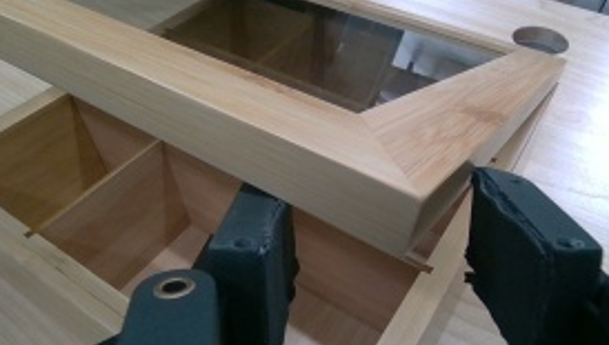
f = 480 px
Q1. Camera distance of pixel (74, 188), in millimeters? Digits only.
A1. 293

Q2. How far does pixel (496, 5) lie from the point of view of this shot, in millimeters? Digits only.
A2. 470

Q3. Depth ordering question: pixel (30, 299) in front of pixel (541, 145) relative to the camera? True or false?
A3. true

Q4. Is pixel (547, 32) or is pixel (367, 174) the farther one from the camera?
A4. pixel (547, 32)

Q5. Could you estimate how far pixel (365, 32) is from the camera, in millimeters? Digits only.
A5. 295

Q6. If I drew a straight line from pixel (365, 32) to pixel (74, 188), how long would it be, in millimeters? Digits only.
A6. 196

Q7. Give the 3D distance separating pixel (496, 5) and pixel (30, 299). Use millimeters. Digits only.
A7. 458

